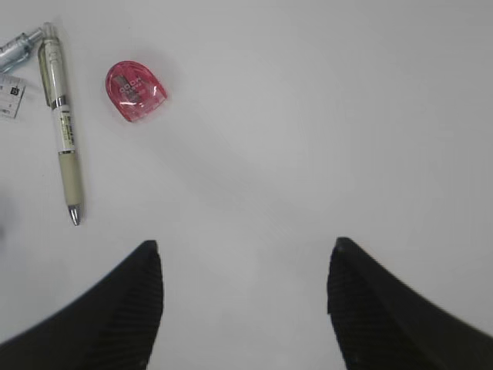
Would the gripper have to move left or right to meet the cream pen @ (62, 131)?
left
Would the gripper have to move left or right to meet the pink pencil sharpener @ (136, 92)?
left
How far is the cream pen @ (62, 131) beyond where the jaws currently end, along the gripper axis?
16.8cm
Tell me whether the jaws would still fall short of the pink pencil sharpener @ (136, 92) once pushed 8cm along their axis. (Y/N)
Y
